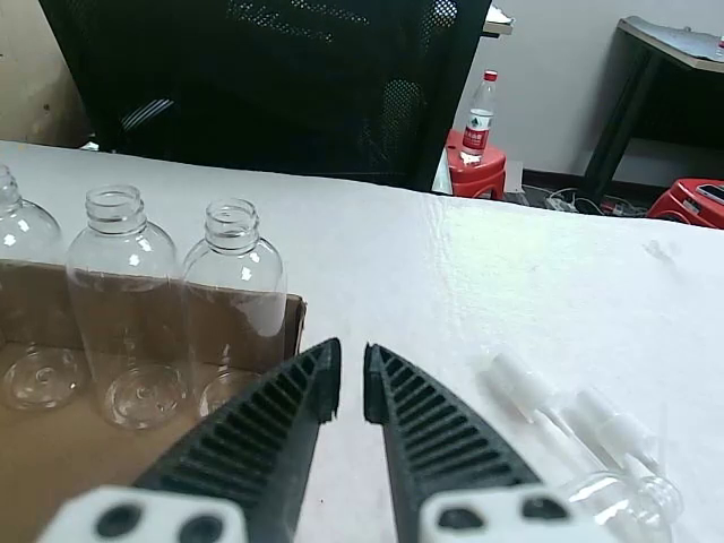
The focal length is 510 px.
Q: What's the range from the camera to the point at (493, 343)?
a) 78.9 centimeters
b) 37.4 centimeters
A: b
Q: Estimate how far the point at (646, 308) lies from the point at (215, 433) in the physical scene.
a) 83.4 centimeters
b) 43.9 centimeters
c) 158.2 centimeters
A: b
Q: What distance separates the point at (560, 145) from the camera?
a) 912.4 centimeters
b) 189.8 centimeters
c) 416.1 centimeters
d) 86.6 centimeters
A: b
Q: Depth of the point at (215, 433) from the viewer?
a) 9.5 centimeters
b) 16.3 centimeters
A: a
